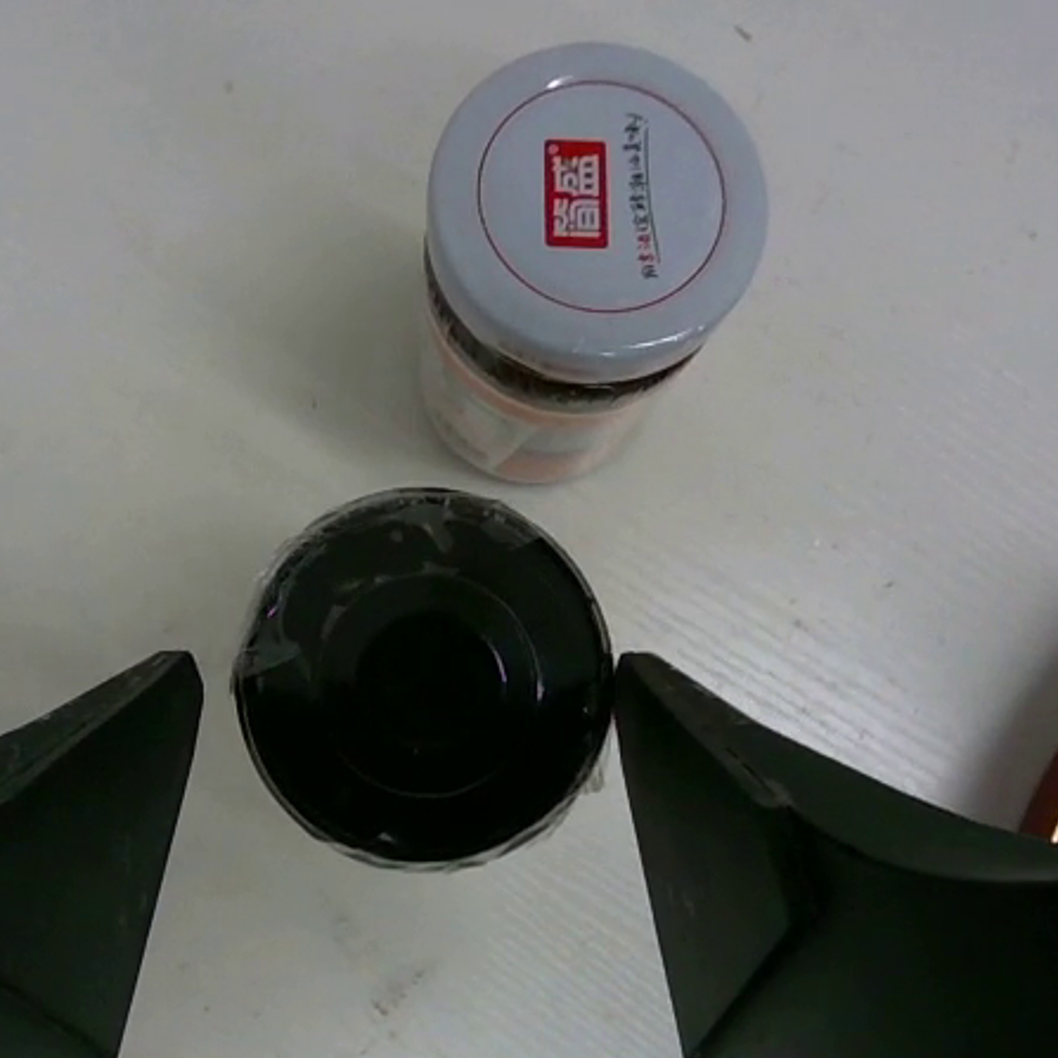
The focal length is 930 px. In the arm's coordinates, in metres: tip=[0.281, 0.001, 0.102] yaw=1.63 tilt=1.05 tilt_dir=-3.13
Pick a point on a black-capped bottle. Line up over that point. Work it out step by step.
Black-capped bottle: at (424, 678)
Where the gripper would land: (403, 674)
Offset right in the picture: about 0.002 m
Offset up in the picture: about -0.001 m
Picture right, in the arm's axes = (cos(yaw), sin(yaw)) = (cos(1.63), sin(1.63)) = (-0.059, 0.998)
Picture up, in the arm's axes = (-sin(yaw), cos(yaw)) = (-0.998, -0.059)
Move = offset right * picture right + offset up * picture up = 0.002 * (-0.059, 0.998) + (-0.001) * (-0.998, -0.059) = (0.001, 0.002) m
Target = tip + move = (0.281, 0.001) + (0.001, 0.002) = (0.282, 0.003) m
Length of the move = sqrt(0.001^2 + 0.002^2) = 0.002 m
Already lined up (within 0.02 m)? 0.002 < 0.02, so yes
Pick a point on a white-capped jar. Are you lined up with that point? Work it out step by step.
White-capped jar: at (590, 216)
Where the gripper would land: (403, 674)
Offset right in the picture: about 0.033 m
Offset up in the picture: about 0.079 m
Picture right, in the arm's axes = (cos(yaw), sin(yaw)) = (cos(1.63), sin(1.63)) = (-0.059, 0.998)
Picture up, in the arm's axes = (-sin(yaw), cos(yaw)) = (-0.998, -0.059)
Move = offset right * picture right + offset up * picture up = 0.033 * (-0.059, 0.998) + 0.079 * (-0.998, -0.059) = (-0.081, 0.028) m
Target = tip + move = (0.281, 0.001) + (-0.081, 0.028) = (0.200, 0.029) m
Length of the move = sqrt((-0.081)^2 + 0.028^2) = 0.086 m
Lined up (within 0.02 m)? 0.086 >= 0.02, so no
